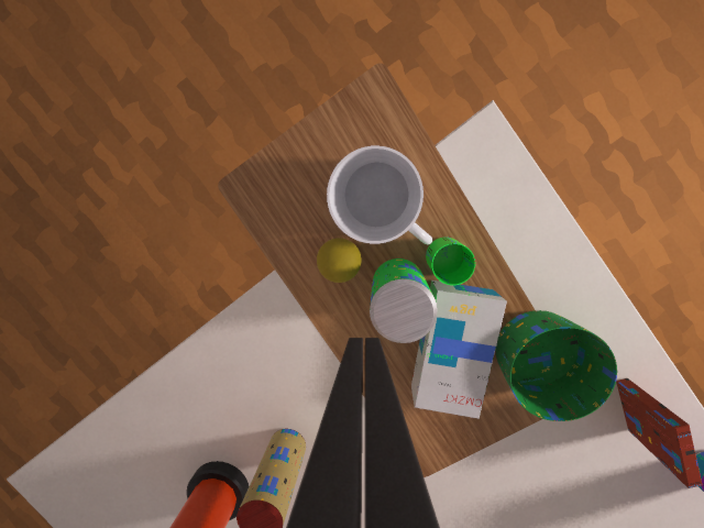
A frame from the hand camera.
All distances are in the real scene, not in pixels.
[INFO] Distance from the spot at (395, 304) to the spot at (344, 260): 9.4 cm
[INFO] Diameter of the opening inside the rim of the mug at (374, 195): 8.4 cm
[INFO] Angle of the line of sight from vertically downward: 12 degrees
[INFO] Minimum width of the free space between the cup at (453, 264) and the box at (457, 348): 1.0 cm
